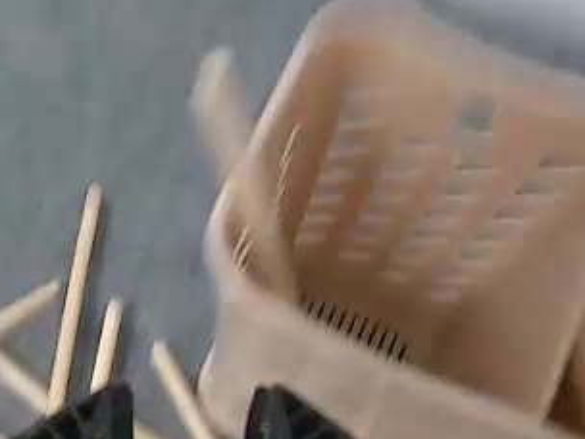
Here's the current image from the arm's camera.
Query: Depth of the spot at pixel 508,168 from the viewer?
Result: 219mm.
Query: What's the camera's distance to the spot at pixel 16,260?
Result: 318mm.
Query: Say how far the spot at pixel 16,260 is from the spot at pixel 102,68.
Result: 92mm.
Query: Is the spot at pixel 368,280 nearer to the camera than the spot at pixel 102,68, or the other way round?
Result: The spot at pixel 368,280.
Query: At what distance from the camera does the spot at pixel 6,297 appear?
Result: 312mm.
Query: How far apart are the spot at pixel 137,106 and the spot at pixel 368,280 in real space, point to point?
Result: 122mm.
Query: How far is the spot at pixel 483,43 away from the spot at pixel 6,297?
Result: 227mm.
Query: How far away does the spot at pixel 483,43 sit from the point where this was shot?
Result: 388mm.
